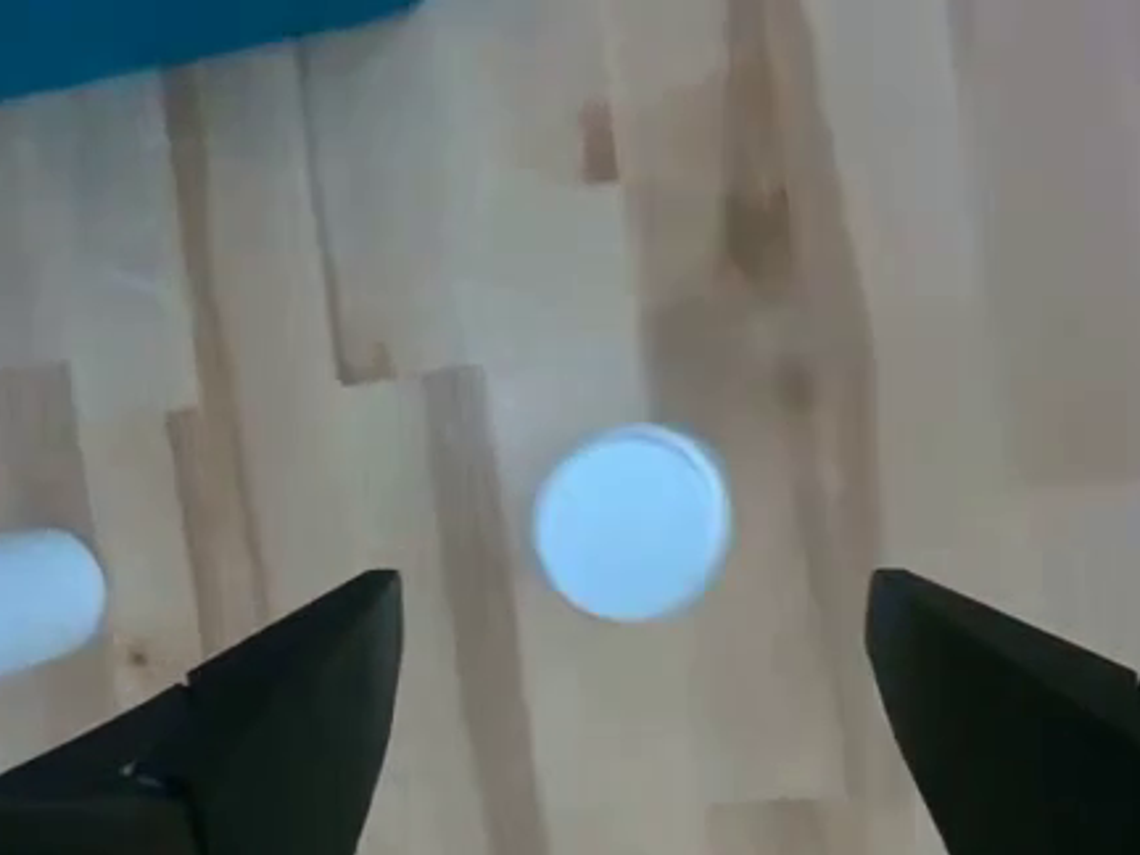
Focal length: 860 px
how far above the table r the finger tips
The drop is 127mm.
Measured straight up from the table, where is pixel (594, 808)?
Its height is 0mm.
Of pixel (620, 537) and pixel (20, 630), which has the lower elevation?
It's pixel (20, 630).
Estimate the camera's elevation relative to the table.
The camera is at 235mm.
